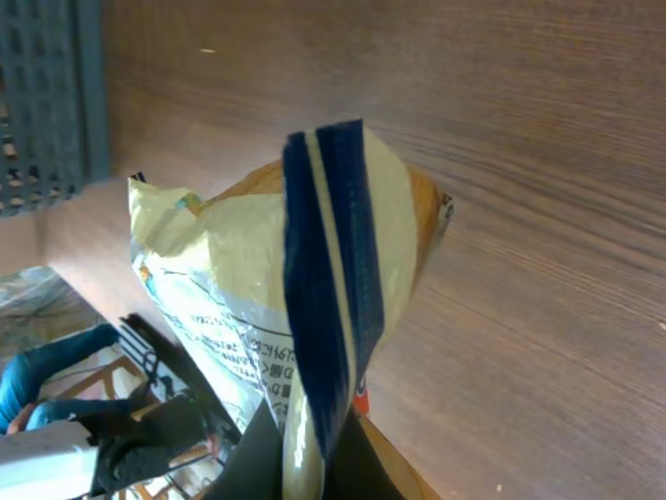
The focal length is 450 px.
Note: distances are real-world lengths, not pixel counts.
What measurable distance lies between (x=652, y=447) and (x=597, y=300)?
0.294ft

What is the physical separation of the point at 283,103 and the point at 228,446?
0.376 metres

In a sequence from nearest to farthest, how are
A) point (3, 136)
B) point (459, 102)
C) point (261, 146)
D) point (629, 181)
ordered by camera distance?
point (629, 181), point (459, 102), point (261, 146), point (3, 136)

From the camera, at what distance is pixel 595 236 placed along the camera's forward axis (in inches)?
10.18

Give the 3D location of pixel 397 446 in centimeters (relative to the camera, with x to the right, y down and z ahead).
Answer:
(5.5, 16.8, 38.9)

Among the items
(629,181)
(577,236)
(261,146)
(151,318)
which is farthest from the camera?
(151,318)

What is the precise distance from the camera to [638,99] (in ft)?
0.761

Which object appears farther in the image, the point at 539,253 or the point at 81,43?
the point at 81,43

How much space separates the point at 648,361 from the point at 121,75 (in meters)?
0.569

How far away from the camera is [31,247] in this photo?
0.867 metres

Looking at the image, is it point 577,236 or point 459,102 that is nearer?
point 577,236

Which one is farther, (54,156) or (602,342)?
(54,156)

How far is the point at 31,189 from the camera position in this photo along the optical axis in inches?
20.32

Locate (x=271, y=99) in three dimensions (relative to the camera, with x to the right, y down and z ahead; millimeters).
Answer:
(-53, -129, 383)

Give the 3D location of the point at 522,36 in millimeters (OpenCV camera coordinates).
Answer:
(105, -119, 256)

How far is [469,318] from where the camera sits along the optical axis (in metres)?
0.318

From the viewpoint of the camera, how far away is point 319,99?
35.2 cm

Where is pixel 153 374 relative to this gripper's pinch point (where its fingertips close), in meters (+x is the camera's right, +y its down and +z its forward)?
(-0.234, 0.131, 0.491)

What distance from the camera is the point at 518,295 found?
0.293 m

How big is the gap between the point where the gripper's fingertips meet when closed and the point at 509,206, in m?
0.229

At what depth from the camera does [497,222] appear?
290 mm

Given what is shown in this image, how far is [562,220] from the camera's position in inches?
10.51

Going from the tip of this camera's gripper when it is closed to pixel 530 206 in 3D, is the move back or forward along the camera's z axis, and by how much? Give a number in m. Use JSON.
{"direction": "forward", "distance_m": 0.181}

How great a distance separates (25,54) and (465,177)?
1.566 ft

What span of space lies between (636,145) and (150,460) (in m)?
0.496

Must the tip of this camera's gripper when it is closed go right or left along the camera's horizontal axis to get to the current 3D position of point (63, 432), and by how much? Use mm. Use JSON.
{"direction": "left", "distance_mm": 252}

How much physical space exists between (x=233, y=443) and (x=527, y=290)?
36.5 centimetres
